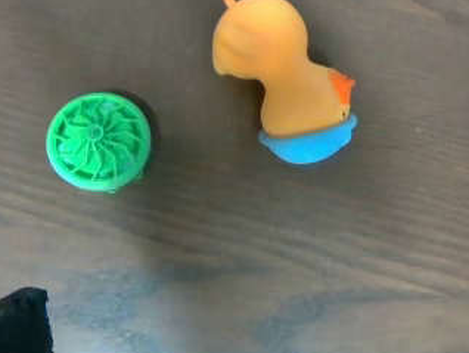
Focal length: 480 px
Would you say the green round toy located at (99, 129) is wider than 10 centimeters?
no
Please report the distance between the lens and the orange duck toy located at (260, 39).
approximately 25.0 centimeters
